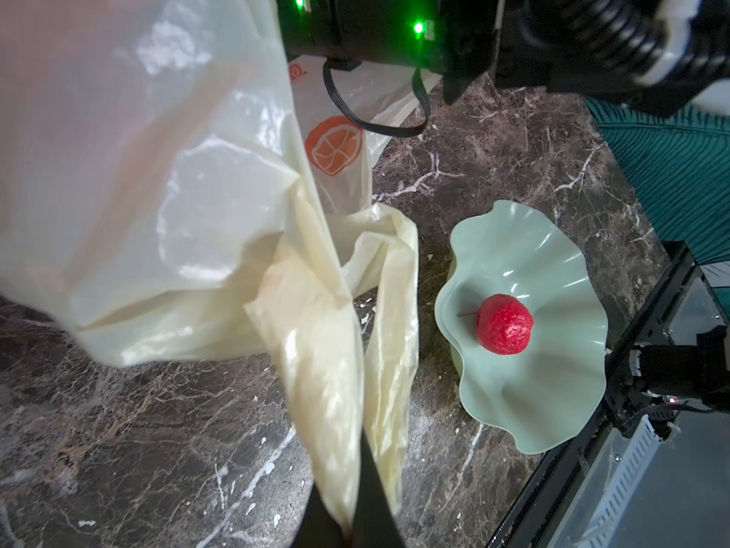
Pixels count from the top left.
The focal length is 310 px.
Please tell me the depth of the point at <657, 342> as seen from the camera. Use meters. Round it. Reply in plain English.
The depth of the point at <657, 342> is 0.50 m.
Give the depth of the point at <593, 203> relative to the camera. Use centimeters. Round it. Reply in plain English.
The point at <593, 203> sits 52 cm from the camera.
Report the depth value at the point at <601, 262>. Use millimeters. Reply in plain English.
Seen from the camera, the point at <601, 262> lies at a depth of 495 mm.
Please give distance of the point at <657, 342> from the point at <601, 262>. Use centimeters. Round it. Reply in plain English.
The Euclidean distance from the point at <657, 342> to the point at <601, 262> measures 14 cm.
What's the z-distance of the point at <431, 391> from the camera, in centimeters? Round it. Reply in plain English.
The depth of the point at <431, 391> is 32 cm.
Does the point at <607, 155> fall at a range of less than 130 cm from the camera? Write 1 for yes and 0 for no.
1
